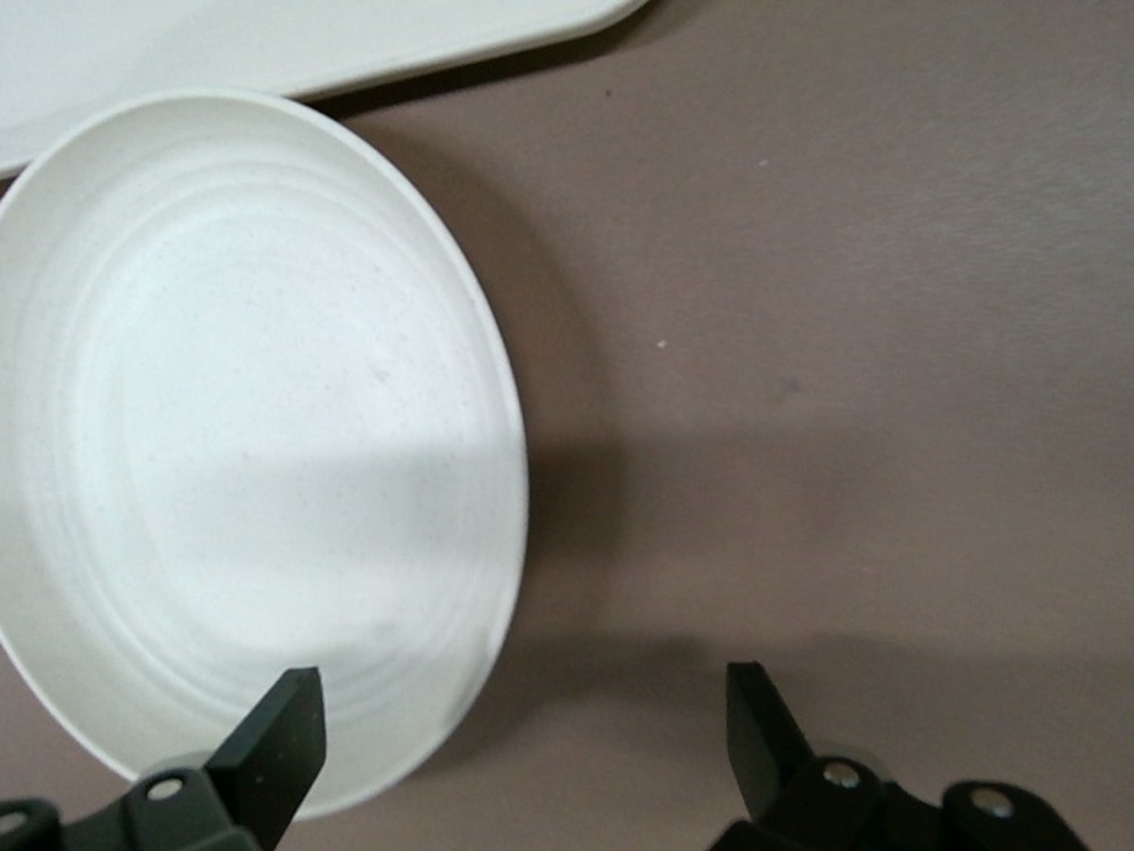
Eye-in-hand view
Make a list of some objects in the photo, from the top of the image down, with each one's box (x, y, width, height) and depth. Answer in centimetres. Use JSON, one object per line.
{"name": "white plate", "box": [0, 0, 645, 176], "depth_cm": 21.2}
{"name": "white plate", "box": [0, 90, 526, 726], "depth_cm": 20.4}

